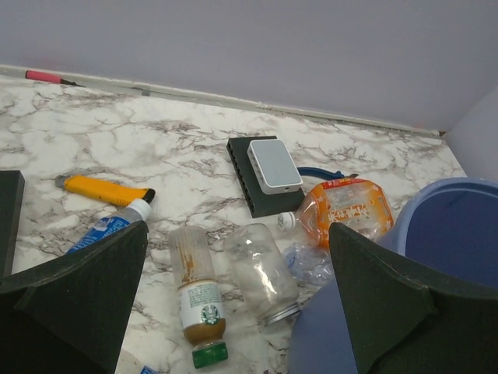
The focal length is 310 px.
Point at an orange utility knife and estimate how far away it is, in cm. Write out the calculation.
Pixel: (106, 191)
Edges: (55, 182), (152, 200)
Size in the image = sqrt((152 - 55)^2 + (200 - 182)^2) = 99 px
Physical size ≈ 14.4 cm
Depth = focal length * physical size / size in the image = 310 * 14.4 / 99 = 45.1 cm
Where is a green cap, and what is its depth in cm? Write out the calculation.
Pixel: (206, 356)
Edges: (193, 360), (226, 349)
Size in the image = sqrt((226 - 193)^2 + (360 - 349)^2) = 35 px
Physical size ≈ 3.9 cm
Depth = focal length * physical size / size in the image = 310 * 3.9 / 35 = 34.5 cm
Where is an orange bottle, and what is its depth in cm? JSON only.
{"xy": [353, 202], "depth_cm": 51.5}
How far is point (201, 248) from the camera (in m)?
0.403
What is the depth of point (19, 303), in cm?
6.8
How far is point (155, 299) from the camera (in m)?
0.397
